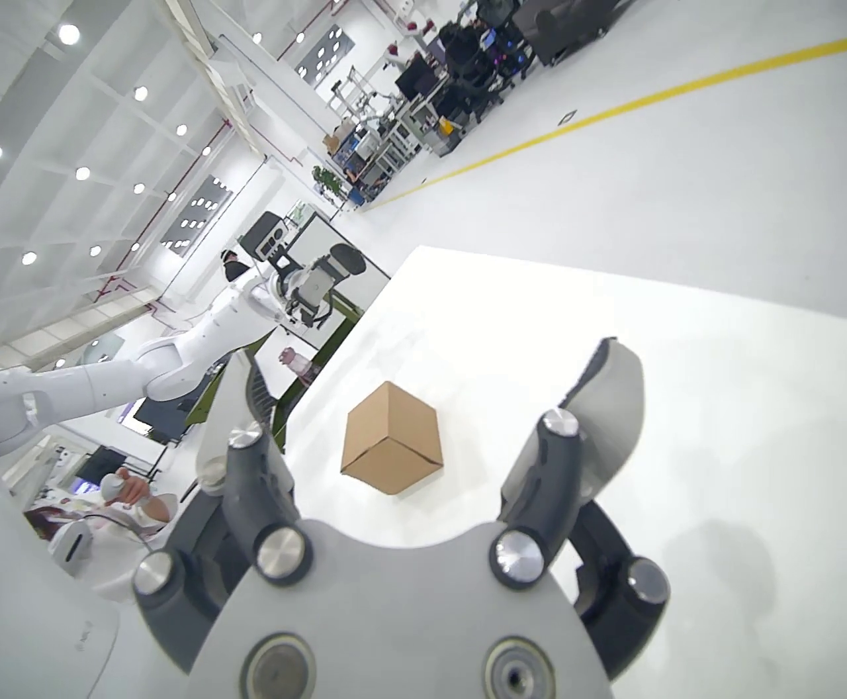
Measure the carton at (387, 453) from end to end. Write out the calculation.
Actual size ~ 11.2 cm
Opposite edges: (372, 485), (415, 398)
Apparent size = sqrt((415 - 372)**2 + (485 - 398)**2) = 97 px
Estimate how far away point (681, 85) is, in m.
1.410
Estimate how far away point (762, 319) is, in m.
0.190
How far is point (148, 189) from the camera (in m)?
5.241
